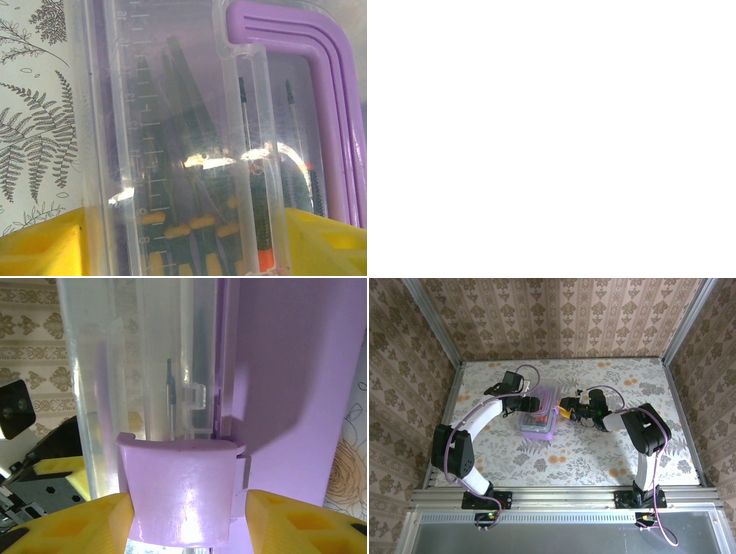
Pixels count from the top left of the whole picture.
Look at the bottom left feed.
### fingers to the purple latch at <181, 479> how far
13 millimeters

